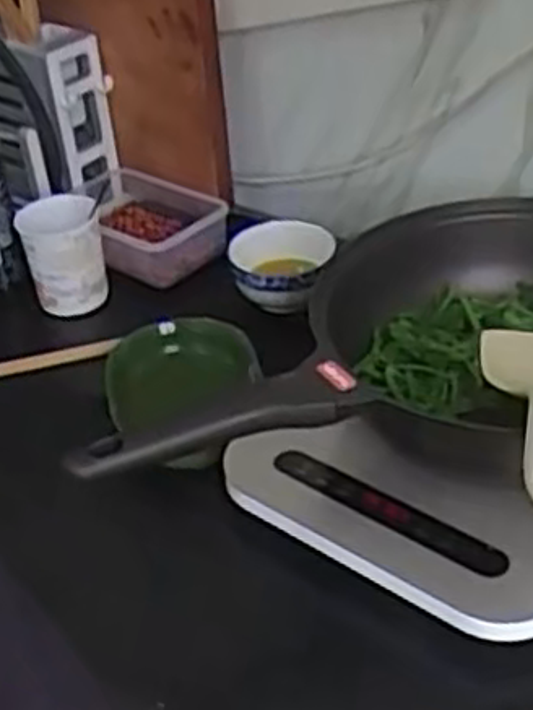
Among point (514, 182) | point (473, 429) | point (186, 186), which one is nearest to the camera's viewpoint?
point (473, 429)

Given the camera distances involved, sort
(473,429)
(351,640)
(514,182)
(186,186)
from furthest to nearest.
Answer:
(186,186) > (514,182) > (351,640) > (473,429)

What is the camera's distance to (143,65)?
1.099m

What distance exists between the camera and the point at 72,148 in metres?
1.150

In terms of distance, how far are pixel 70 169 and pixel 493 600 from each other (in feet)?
2.257

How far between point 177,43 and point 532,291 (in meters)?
0.424

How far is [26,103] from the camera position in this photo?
1108 mm

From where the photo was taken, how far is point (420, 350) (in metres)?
0.871

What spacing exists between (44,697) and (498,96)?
0.742 meters

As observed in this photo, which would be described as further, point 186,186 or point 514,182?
point 186,186

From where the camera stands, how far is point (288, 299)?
1033 mm

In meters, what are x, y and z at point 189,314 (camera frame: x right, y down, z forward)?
(-0.075, -0.039, 1.035)

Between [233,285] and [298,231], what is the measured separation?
91mm

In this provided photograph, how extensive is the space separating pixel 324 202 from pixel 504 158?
0.745 feet

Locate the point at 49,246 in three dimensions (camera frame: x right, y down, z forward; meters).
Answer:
(-0.209, -0.105, 1.029)

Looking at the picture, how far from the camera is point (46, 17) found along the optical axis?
3.722 feet

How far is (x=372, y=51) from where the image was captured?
1.025 m

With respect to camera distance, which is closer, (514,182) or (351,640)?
(351,640)

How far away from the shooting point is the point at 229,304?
1046 millimetres

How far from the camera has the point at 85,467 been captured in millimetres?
678

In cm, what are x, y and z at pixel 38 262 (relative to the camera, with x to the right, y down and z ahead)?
(-22.4, -9.1, 104.8)

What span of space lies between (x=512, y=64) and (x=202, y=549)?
1.614 ft
